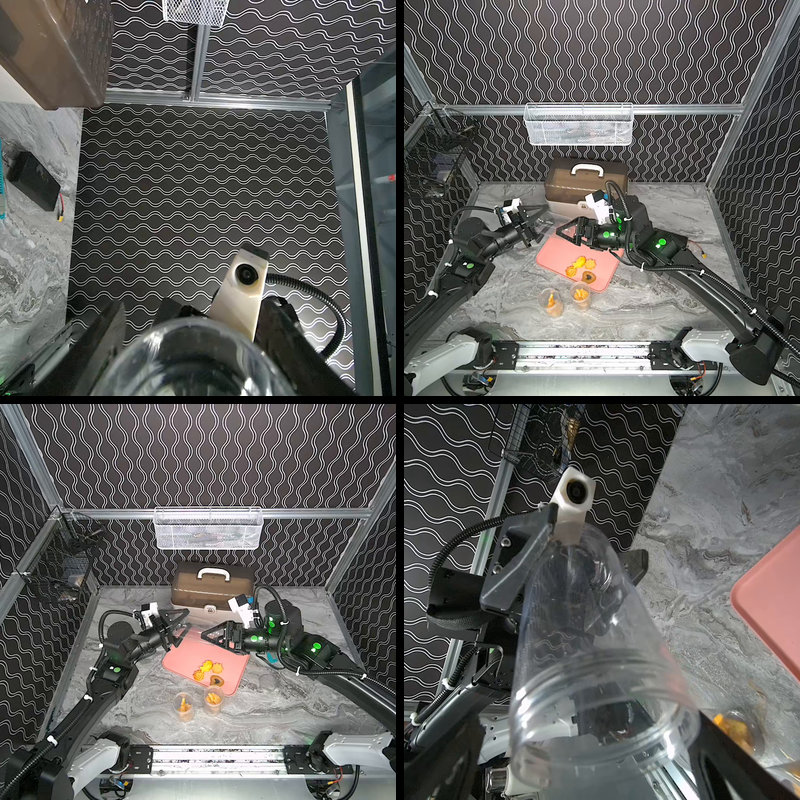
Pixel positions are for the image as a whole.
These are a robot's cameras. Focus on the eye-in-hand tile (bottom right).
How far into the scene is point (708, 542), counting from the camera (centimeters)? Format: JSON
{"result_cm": 46.8}

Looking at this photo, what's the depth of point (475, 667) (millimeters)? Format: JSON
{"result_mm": 278}

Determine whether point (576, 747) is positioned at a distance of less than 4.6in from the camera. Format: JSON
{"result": true}

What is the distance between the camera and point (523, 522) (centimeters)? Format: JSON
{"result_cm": 16.0}

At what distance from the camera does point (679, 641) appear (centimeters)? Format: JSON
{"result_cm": 46.9}

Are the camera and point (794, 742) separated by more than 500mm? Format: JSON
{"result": false}

